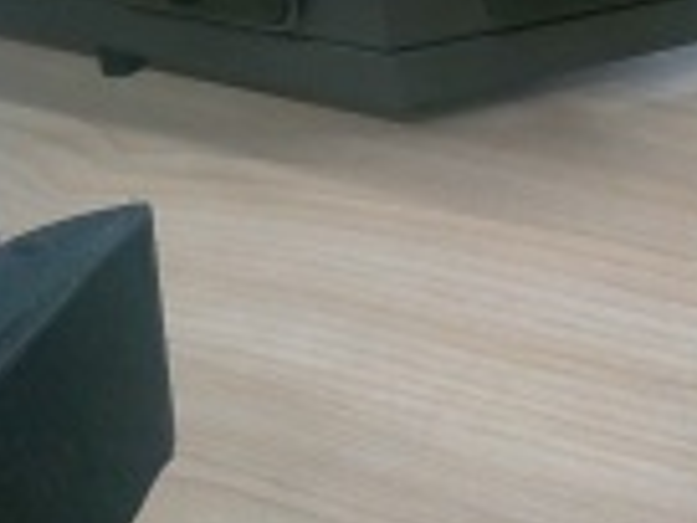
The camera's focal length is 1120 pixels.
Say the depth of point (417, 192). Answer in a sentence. The depth at point (417, 192) is 34.9 cm.
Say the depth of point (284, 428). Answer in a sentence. The depth at point (284, 428) is 27.9 cm.
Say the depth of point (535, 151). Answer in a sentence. The depth at point (535, 151) is 35.9 cm.
